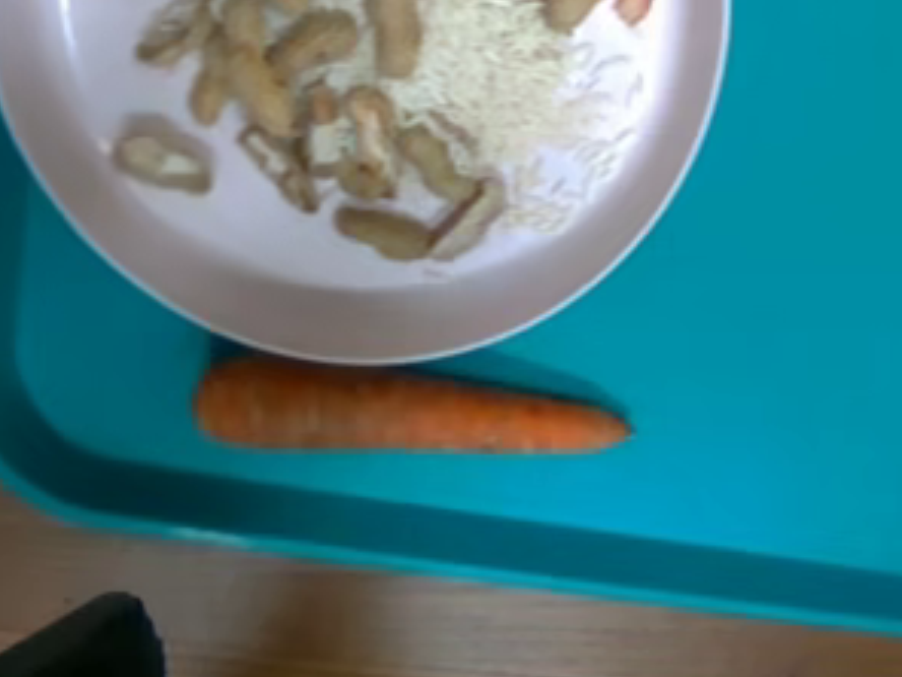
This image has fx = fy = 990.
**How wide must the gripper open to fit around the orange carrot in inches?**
around 0.8 inches

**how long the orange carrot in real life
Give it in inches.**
around 5.0 inches

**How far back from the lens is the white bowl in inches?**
around 10.9 inches

